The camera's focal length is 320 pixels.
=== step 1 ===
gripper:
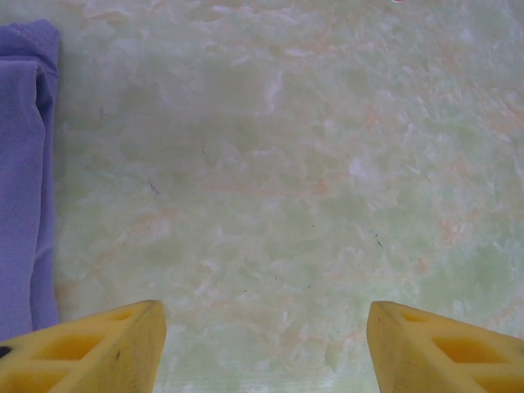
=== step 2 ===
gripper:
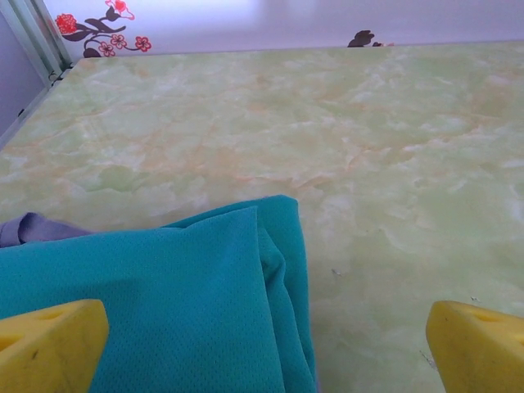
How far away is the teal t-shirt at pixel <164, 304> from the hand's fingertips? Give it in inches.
1.8 inches.
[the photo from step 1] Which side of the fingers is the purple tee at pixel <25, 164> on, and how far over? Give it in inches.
Left 5.1 inches.
